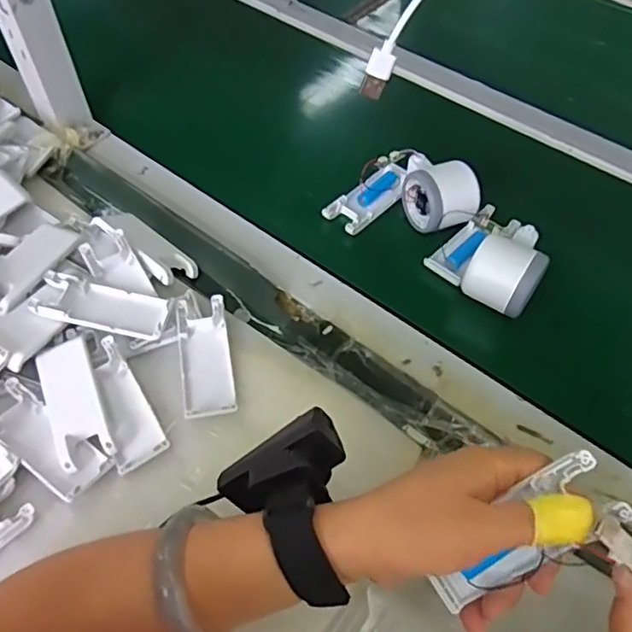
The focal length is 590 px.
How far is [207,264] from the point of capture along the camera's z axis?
20.79 inches

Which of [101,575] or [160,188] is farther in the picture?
[160,188]

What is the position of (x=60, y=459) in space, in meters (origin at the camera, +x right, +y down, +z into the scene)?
(-0.176, 0.098, 0.403)

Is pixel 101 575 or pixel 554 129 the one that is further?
pixel 554 129

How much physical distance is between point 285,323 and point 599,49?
2.059 feet

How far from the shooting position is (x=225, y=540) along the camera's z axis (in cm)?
29.4

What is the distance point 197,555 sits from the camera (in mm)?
291

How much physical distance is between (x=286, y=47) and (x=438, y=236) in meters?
0.386

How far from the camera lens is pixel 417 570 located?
278 mm

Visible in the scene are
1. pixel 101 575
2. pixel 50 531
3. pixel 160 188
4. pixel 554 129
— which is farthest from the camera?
pixel 554 129

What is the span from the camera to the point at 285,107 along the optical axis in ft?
2.548

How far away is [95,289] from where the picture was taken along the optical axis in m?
0.478

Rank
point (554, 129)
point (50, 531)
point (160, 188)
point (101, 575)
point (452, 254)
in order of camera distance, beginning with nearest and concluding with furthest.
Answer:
1. point (101, 575)
2. point (50, 531)
3. point (452, 254)
4. point (160, 188)
5. point (554, 129)

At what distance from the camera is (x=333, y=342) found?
19.20 inches

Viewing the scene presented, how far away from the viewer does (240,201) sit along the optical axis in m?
0.772

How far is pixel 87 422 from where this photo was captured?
425mm

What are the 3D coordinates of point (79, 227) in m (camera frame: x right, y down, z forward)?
(-0.215, -0.081, 0.535)

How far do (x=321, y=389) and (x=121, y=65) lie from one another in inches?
17.58

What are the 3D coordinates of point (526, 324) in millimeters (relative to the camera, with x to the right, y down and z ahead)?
(178, 7, 497)

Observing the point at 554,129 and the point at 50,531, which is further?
the point at 554,129

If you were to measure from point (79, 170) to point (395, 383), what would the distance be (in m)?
0.389

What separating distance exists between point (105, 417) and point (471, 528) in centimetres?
27.4

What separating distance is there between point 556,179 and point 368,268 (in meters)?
0.401
